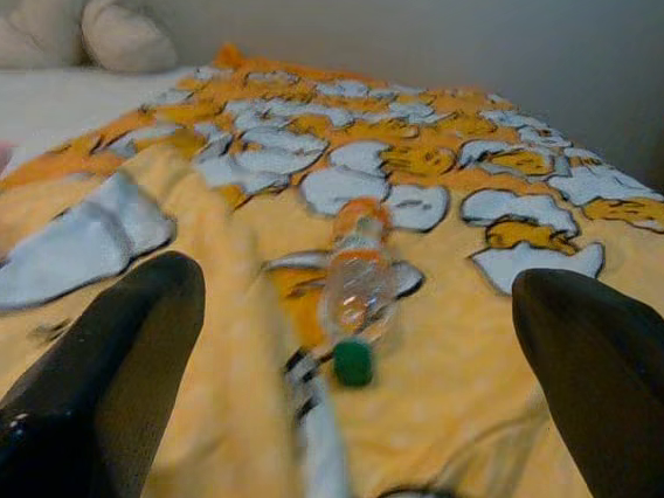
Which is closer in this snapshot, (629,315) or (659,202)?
(629,315)

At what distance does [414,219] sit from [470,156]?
0.280m

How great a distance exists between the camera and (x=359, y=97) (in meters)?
1.091

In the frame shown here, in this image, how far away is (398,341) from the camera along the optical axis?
36.1cm

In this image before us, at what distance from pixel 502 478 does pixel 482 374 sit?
0.249ft

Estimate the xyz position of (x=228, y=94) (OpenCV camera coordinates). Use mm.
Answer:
(-220, -329, 993)

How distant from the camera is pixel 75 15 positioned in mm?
1120

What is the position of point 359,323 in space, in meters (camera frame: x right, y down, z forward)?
(0.020, 0.055, 0.356)

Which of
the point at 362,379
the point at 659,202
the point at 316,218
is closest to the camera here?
the point at 362,379

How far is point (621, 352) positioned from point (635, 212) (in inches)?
24.80

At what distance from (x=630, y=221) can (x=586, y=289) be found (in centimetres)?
58.0

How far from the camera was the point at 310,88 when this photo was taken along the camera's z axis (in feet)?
3.687

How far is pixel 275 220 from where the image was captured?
509 mm

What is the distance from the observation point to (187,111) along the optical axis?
839 millimetres

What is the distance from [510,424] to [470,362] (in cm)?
5.4

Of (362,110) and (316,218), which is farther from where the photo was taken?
(362,110)

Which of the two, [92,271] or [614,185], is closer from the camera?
[92,271]

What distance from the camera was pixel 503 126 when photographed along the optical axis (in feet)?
3.037

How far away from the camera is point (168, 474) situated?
0.727ft

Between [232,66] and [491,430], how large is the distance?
1.208 metres

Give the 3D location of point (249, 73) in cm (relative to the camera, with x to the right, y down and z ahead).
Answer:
(-21.3, -45.4, 120.3)

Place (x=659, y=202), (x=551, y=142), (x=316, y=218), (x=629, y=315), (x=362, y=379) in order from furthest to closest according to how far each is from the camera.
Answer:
(x=551, y=142) > (x=659, y=202) > (x=316, y=218) > (x=362, y=379) > (x=629, y=315)

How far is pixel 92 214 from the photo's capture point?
386mm
